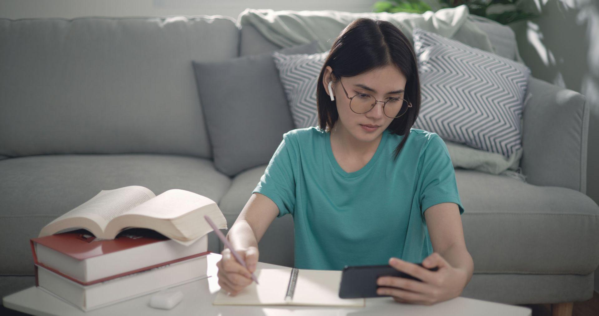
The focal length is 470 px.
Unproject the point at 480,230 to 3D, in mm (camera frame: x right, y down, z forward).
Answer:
(522, 210, 1360)

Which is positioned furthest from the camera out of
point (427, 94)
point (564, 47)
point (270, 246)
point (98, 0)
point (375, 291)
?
point (98, 0)

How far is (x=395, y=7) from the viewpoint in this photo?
261cm

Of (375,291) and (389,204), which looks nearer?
(375,291)

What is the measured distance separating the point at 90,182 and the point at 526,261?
53.4 inches

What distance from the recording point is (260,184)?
41.6 inches

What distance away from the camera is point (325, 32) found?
2039mm

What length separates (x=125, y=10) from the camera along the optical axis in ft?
9.52

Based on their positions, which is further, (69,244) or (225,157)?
(225,157)

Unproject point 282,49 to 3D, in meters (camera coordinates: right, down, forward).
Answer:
(-0.07, -0.45, 1.97)

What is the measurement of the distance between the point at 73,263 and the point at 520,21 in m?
2.67

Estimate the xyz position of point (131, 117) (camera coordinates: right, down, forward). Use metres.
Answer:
(-0.68, -0.16, 1.90)

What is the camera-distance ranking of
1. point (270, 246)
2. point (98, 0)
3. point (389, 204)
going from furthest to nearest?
point (98, 0) > point (270, 246) > point (389, 204)

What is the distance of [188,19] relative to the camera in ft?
6.77

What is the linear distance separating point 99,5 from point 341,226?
2.50 metres

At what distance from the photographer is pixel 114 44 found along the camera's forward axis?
1.96 m

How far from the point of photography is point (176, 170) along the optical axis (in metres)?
1.67

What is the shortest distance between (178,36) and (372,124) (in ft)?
4.16

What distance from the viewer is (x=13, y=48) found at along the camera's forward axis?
75.7 inches

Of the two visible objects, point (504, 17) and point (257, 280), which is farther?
point (504, 17)

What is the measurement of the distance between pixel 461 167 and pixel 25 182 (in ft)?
4.73

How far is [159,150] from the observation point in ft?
6.34

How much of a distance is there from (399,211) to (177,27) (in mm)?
1385
